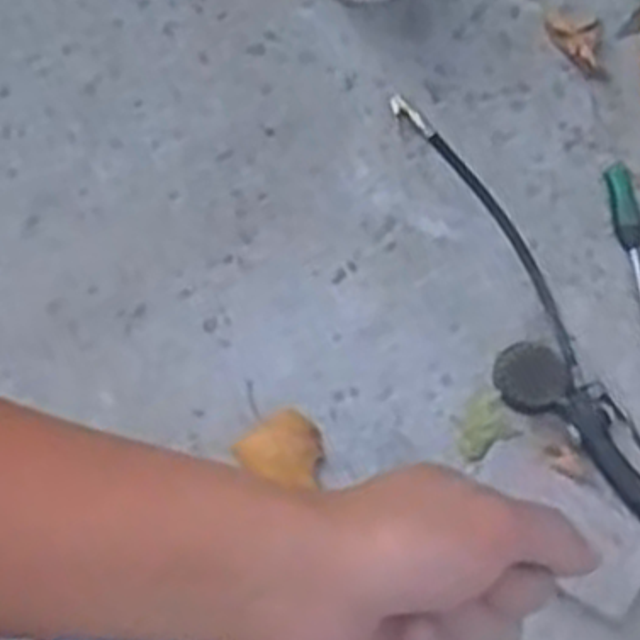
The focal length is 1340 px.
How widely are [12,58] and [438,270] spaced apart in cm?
50.6

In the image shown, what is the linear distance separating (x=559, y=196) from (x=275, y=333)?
0.33 meters

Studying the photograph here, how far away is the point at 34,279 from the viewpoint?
1.42 metres

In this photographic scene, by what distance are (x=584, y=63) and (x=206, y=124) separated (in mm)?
407

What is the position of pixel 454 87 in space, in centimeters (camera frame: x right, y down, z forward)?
(14.4, -24.9, 142.4)

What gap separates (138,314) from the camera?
4.626 feet

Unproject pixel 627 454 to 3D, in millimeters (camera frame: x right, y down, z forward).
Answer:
(312, 135, 1374)

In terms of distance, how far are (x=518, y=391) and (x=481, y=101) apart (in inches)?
12.31

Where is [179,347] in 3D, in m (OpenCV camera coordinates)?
(-0.147, 0.028, 1.405)

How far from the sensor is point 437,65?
4.723ft

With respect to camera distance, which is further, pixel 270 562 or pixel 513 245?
pixel 513 245

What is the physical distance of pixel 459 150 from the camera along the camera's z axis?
142.6cm

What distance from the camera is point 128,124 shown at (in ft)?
4.66

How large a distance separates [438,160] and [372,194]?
8.1 cm

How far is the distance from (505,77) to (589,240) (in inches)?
7.84

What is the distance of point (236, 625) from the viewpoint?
419mm

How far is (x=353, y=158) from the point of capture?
1418mm

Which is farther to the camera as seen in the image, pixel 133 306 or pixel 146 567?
pixel 133 306

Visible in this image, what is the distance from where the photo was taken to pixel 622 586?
1.34 m

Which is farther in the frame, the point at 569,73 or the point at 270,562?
the point at 569,73

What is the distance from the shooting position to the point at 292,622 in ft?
1.39
